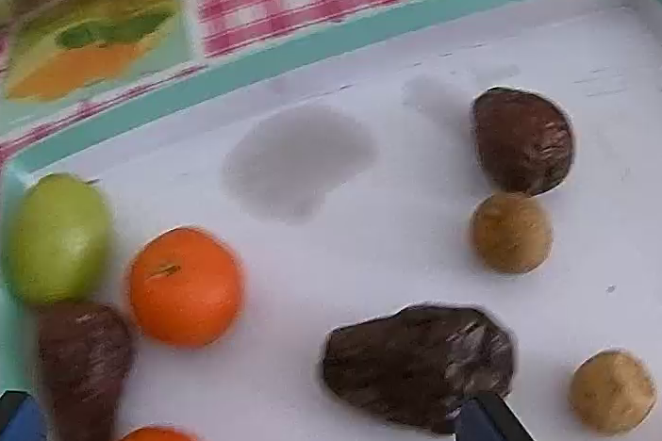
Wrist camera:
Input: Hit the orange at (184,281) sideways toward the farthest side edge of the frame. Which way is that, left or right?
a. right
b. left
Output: a
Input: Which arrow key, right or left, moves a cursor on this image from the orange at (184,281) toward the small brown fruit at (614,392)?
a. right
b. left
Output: a
